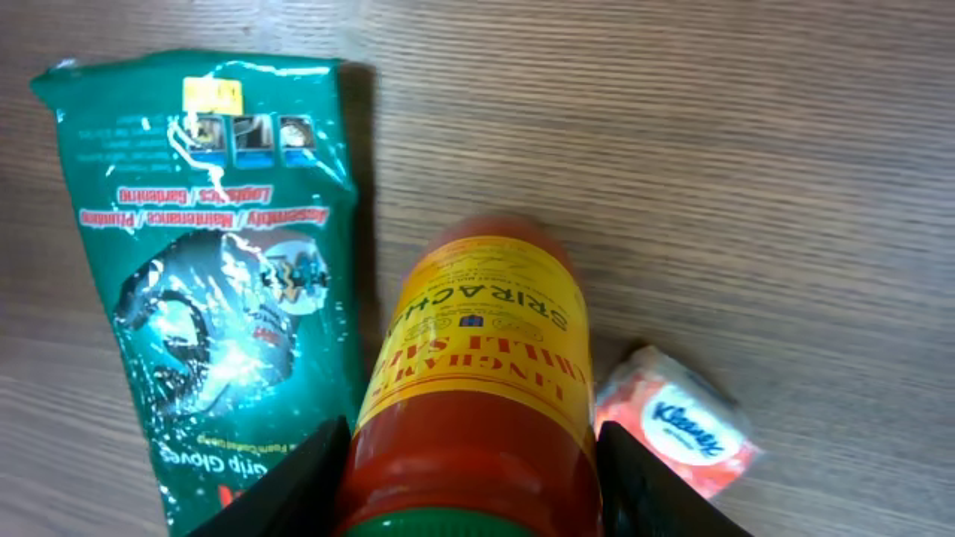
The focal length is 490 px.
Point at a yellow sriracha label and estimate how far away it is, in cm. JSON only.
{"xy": [488, 333], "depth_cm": 10.0}
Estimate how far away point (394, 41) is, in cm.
17.9
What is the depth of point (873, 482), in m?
0.195
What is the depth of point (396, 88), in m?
0.184
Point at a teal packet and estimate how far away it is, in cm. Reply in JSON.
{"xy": [203, 151], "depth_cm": 18.3}
